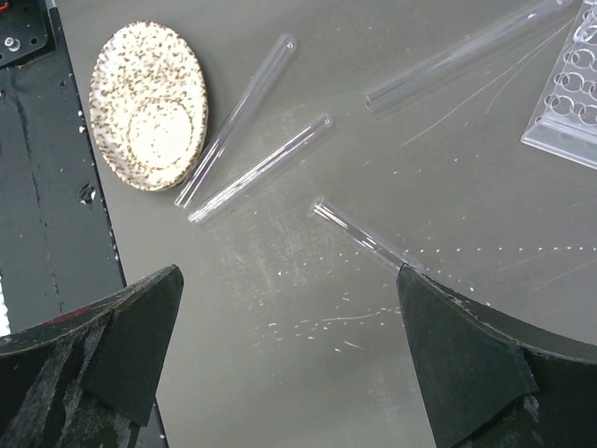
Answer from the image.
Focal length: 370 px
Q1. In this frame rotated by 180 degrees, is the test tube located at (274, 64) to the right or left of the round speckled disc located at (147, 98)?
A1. left

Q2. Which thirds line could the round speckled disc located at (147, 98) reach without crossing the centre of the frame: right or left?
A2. left

